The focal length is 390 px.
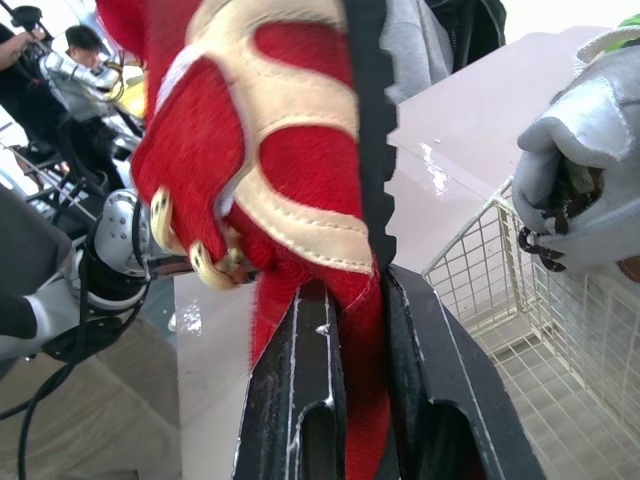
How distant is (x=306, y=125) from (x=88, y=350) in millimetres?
379

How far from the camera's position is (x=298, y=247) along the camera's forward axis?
0.258ft

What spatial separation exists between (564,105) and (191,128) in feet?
0.43

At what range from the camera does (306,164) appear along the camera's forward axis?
0.08 meters

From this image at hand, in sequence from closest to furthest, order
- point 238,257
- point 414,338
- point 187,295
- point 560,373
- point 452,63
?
1. point 414,338
2. point 238,257
3. point 560,373
4. point 187,295
5. point 452,63

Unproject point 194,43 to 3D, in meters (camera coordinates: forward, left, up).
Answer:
(0.086, 0.027, 0.044)

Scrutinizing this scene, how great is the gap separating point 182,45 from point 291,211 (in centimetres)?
4.6

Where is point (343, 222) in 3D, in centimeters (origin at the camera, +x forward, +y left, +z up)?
(8.0, -0.5, 0.4)

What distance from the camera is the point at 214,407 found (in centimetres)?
36.3

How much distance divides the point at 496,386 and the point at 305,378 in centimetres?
3.0

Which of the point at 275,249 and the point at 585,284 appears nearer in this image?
the point at 275,249

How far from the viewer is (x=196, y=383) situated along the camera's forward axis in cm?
39.0

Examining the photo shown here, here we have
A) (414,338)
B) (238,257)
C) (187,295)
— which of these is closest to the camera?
(414,338)

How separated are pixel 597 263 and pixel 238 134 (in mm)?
142

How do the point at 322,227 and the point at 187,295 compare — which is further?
the point at 187,295

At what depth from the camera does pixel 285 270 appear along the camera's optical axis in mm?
89

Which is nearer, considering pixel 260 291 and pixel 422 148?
pixel 260 291

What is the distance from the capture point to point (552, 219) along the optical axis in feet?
0.50

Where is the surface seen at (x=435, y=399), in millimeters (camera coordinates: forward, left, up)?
(58, -17, -24)

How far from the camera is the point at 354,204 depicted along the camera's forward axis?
0.275ft

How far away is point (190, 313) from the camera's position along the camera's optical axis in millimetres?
485

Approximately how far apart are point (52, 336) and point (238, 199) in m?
0.36

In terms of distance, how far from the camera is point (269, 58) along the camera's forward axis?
0.08 metres
